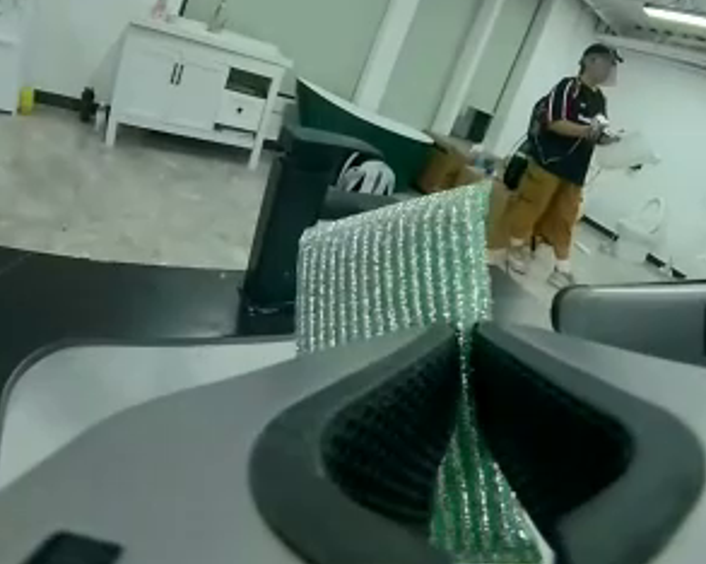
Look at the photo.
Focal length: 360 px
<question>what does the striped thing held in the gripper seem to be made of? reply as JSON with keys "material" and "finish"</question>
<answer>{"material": "woven synthetic fabric with metallic threads", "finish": "sparkly"}</answer>
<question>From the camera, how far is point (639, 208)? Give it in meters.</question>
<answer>3.32</answer>
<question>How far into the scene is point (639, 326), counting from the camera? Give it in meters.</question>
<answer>0.11</answer>
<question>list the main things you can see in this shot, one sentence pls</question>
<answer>I can see gripper fingers holding a sparkly green and silver ribbed pad, a white cabinet, a dark green bathtub, cardboard boxes, and a person standing in a cap.</answer>
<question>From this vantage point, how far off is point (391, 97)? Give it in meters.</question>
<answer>2.98</answer>
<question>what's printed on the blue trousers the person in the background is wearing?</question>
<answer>The person's trousers aren't blue, they're a tan or mustard brown.</answer>
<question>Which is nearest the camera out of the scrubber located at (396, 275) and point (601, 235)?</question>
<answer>scrubber located at (396, 275)</answer>
